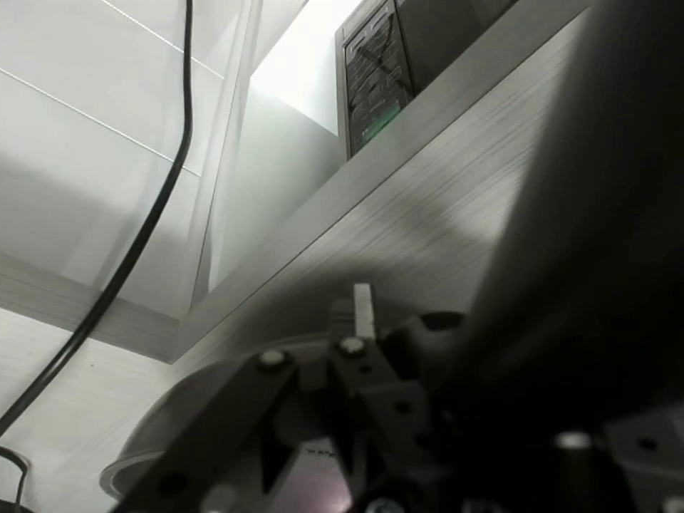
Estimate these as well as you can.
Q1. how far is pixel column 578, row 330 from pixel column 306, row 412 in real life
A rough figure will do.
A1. approximately 2 in

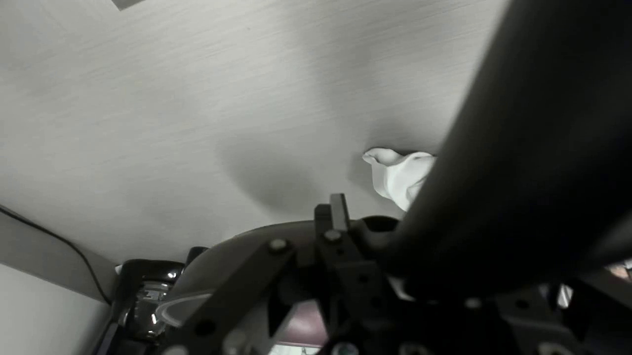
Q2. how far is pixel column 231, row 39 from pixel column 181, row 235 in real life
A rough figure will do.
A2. approximately 21 in

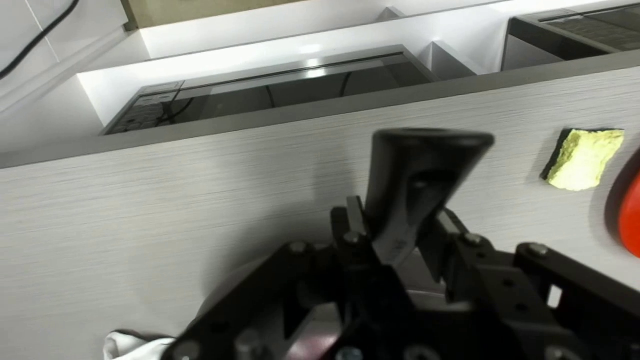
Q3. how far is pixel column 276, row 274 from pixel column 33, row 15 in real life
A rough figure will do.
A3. approximately 33 in

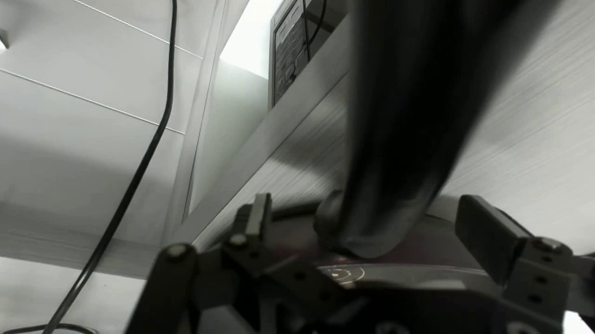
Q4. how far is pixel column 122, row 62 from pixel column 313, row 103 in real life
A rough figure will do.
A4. approximately 19 in

